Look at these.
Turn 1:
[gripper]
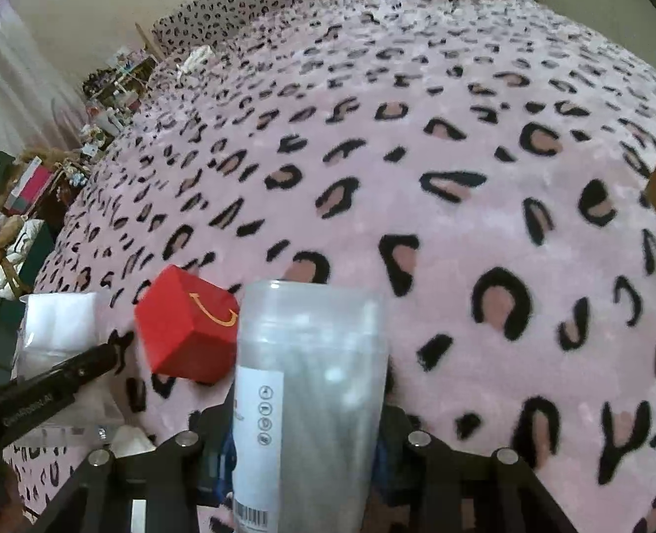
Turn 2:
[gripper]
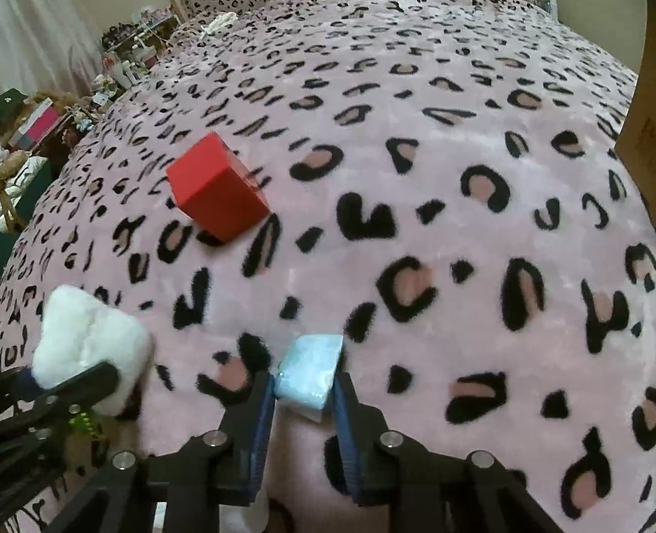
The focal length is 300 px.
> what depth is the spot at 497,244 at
roughly 0.140m
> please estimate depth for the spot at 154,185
roughly 0.252m
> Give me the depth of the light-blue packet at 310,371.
roughly 0.113m
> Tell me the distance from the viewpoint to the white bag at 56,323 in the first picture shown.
roughly 0.137m
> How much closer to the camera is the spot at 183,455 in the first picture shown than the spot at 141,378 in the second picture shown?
0.094m
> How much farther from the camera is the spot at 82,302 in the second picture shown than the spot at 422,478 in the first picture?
0.070m
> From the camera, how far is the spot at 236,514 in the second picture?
roughly 0.089m
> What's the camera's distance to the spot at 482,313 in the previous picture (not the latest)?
roughly 0.126m
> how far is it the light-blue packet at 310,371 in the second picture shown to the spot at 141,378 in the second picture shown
roughly 0.122m
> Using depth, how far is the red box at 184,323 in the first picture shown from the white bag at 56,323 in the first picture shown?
roughly 0.111m
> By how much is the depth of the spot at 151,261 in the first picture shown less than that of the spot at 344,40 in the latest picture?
0.103m
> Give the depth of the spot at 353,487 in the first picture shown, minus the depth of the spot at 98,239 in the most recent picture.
-0.173m
